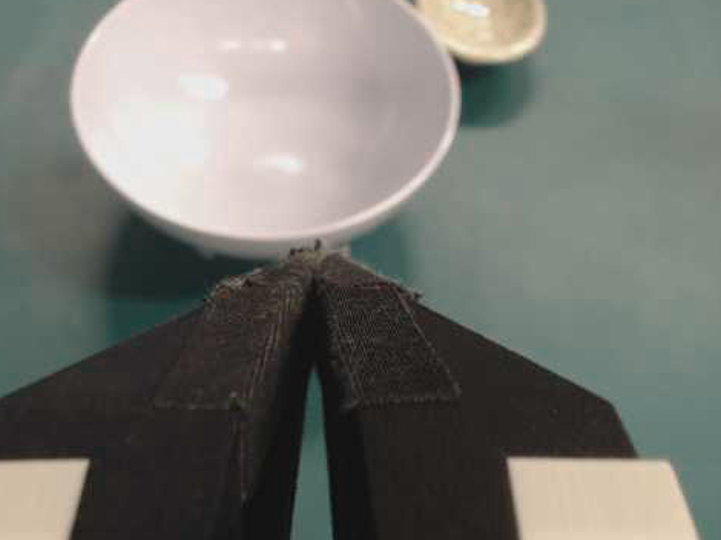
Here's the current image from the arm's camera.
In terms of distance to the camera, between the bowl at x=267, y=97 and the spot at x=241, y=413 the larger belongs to the bowl at x=267, y=97.
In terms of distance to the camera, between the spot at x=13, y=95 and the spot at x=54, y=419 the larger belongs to the spot at x=13, y=95.
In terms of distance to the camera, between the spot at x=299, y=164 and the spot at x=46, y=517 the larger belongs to the spot at x=299, y=164.
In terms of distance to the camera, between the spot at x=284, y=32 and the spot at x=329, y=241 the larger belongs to the spot at x=284, y=32.
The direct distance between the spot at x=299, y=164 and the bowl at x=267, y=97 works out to 3.4 centimetres.
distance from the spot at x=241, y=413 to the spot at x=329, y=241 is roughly 27.1 centimetres
